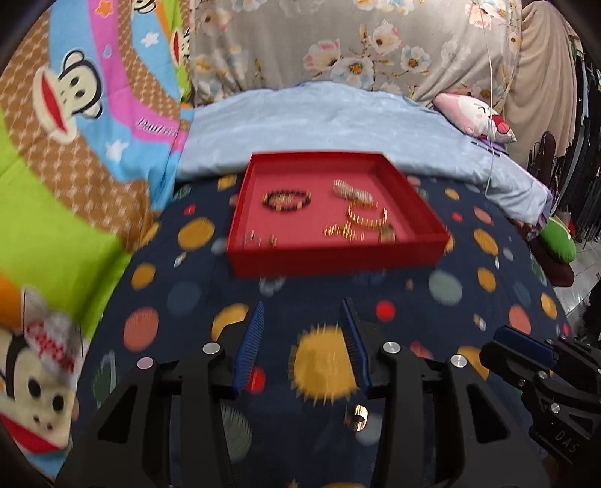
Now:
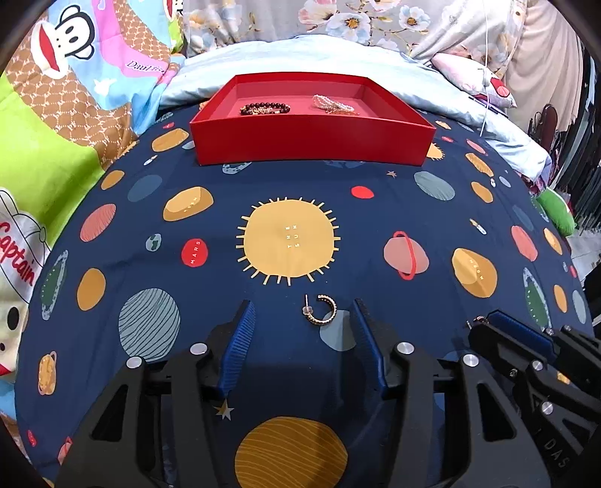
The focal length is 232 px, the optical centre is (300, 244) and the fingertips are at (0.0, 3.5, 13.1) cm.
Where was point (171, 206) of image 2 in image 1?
[217, 325]
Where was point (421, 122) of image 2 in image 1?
[437, 229]
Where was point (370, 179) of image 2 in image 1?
[392, 293]
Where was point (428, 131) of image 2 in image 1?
[443, 242]
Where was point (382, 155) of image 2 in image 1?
[402, 262]
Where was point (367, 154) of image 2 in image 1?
[389, 266]
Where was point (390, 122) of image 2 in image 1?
[412, 241]
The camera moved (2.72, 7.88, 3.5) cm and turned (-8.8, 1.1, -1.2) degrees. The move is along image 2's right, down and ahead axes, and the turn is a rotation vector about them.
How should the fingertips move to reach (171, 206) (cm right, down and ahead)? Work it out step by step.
Same point in image 1: (217, 325)
Lens distortion: too large to triangulate
Depth by eye ≈ 17.4 cm
Right of the camera ≈ -11.1 cm
Down from the camera ≈ -3.2 cm
From the fingertips = (right, down, depth) − fingertips = (-11.1, -3.2, 17.4) − (0.0, 3.5, 13.1) = (-11.1, -6.7, 4.3) cm
Between the fingers? no
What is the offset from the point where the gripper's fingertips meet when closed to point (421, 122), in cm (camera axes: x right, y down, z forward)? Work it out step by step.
Same point in image 1: (437, 229)
Lens distortion: too large to triangulate
Depth by eye ≈ 20.7 cm
Right of the camera ≈ 13.5 cm
Down from the camera ≈ -13.7 cm
From the fingertips = (right, down, depth) − fingertips = (13.5, -13.7, 20.7) − (0.0, 3.5, 13.1) = (13.5, -17.2, 7.6) cm
Between the fingers? no
